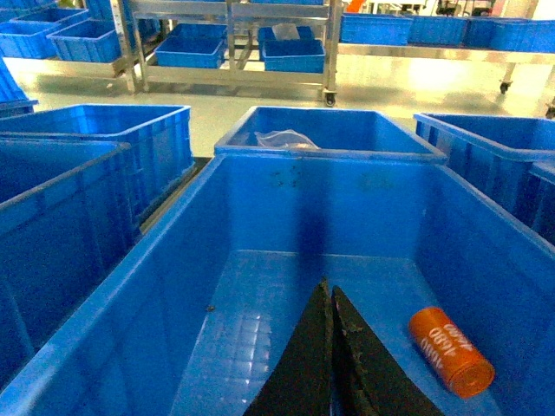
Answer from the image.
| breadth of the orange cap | 1.6 in |
